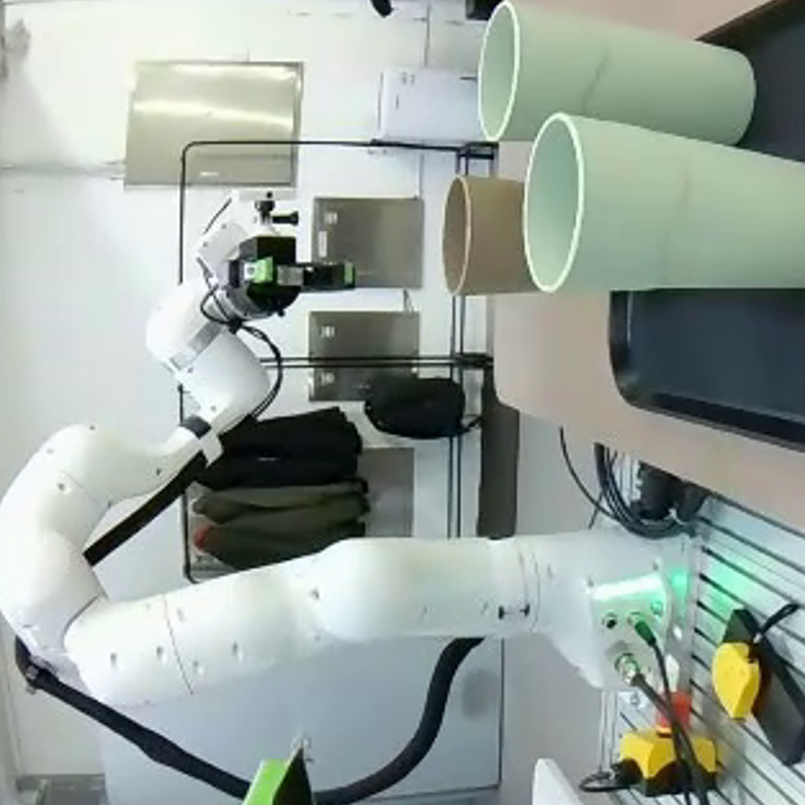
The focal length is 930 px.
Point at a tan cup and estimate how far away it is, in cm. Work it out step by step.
Position in the image: (482, 240)
Opposite edges: (483, 179), (491, 294)
Size in pixels = sqrt((491 - 483)^2 + (294 - 179)^2) = 115 px
True size ≈ 7.9 cm
Distance = focal length * true size / size in pixels = 930 * 7.9 / 115 = 63.9 cm
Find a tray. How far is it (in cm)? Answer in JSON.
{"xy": [770, 363], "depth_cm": 54.7}
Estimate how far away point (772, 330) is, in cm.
54.2
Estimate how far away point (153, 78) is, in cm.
375.7
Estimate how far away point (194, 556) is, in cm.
415.3
